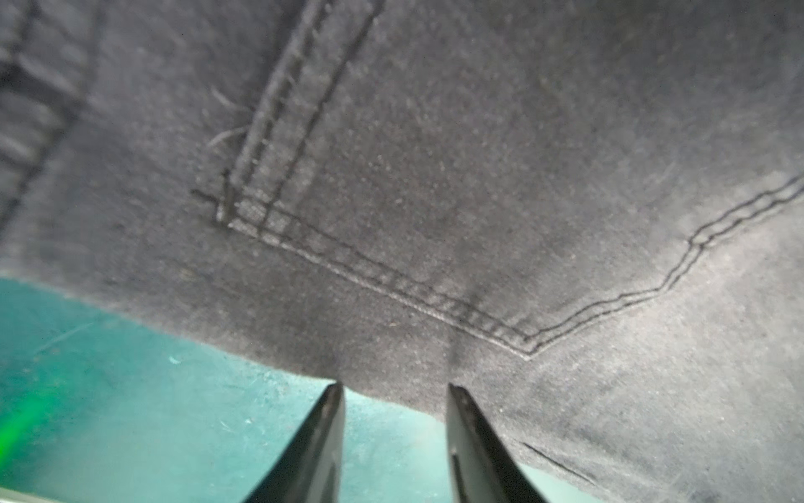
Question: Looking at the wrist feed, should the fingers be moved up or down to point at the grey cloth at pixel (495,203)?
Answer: up

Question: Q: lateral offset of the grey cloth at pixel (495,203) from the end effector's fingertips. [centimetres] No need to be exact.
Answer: right: 3

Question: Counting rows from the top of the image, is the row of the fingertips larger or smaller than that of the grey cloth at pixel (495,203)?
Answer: larger

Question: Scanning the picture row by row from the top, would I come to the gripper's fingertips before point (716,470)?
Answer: yes

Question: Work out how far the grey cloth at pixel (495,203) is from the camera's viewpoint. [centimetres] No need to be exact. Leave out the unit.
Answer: 9

